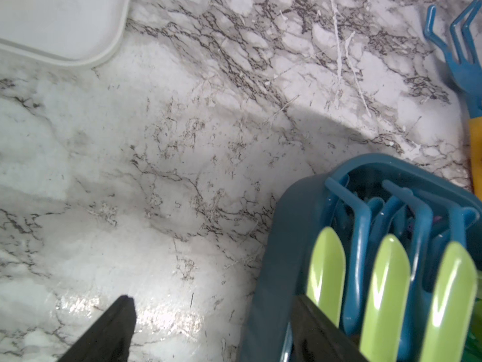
- In the gripper's frame of reference, is the white tray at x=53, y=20 up or down from the jaws' axis, and how much? Answer in centimeters. Digits only. Count up as positive.
= 11.0
- Forward gap along the gripper's axis between gripper tips and the white tray? Answer in centimeters. Digits only.
= 11.4
- Is the white tray located at the right of the gripper, in this picture? Reply YES or NO.
= NO
